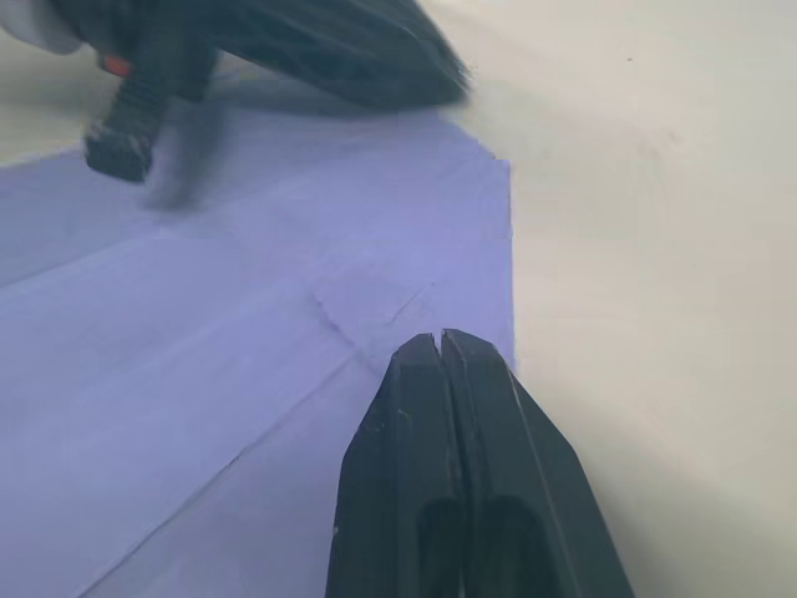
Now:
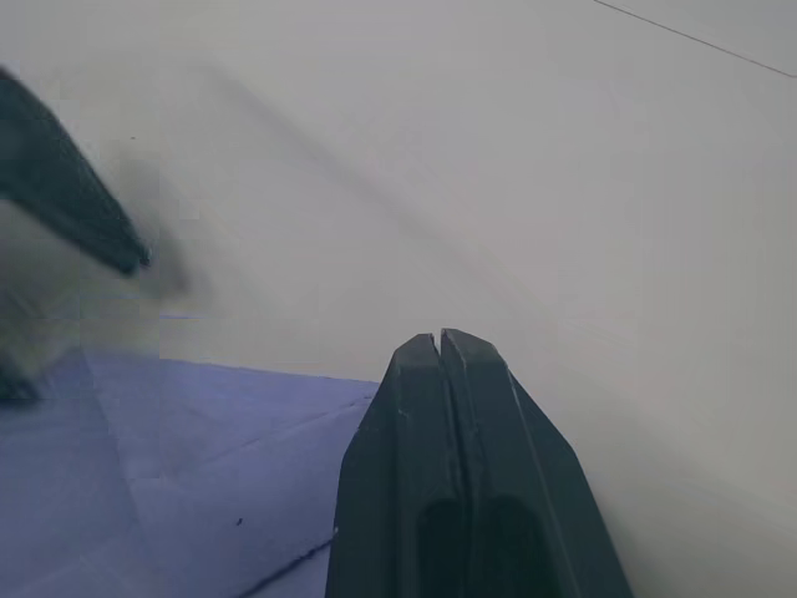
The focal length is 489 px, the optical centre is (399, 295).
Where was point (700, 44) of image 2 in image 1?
out of view
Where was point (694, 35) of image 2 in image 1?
out of view
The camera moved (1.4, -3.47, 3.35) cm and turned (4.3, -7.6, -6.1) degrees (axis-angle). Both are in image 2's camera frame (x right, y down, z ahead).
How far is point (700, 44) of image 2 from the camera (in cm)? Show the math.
Match in image 1: out of view, so can't triangulate
Depth by eye ≈ 17.8 cm
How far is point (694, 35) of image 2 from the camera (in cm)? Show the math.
Match in image 1: out of view, so can't triangulate
Depth by eye ≈ 18.2 cm
